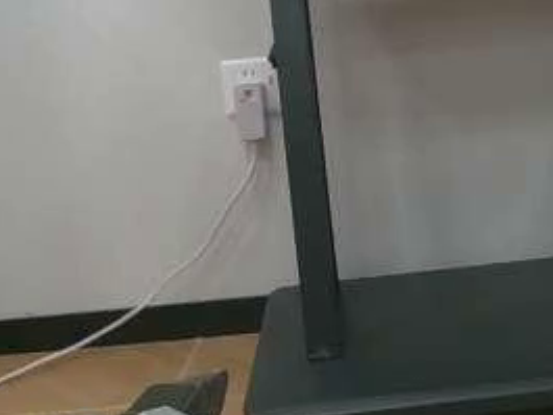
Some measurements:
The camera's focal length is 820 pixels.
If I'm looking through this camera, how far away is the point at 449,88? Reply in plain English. 4.0 ft.
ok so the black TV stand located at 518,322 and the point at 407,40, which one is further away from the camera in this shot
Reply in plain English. the point at 407,40
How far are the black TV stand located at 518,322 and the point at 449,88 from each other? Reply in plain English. They're about 1.3 ft apart.
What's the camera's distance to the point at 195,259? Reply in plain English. Approximately 4.3 ft.
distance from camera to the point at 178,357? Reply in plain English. Maybe 4.2 ft.
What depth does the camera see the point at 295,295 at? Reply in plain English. I'd say 4.0 ft.
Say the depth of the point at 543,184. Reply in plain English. 4.1 ft.
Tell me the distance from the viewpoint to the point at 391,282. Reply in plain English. Looks like 3.9 ft.
